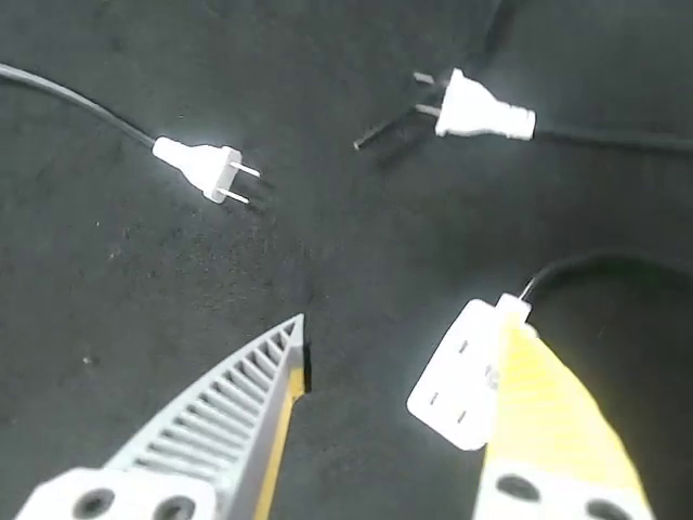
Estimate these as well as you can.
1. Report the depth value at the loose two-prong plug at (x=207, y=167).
It's roughly 21 centimeters from the lens.
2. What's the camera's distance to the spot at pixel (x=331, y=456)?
20 centimeters or so.
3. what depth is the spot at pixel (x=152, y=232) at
Its depth is about 23 centimeters.
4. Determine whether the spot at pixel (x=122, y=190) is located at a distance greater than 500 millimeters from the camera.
nope
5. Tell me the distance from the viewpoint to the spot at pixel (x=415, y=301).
Depth: 21 centimeters.
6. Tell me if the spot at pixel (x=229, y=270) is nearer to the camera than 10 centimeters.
nope
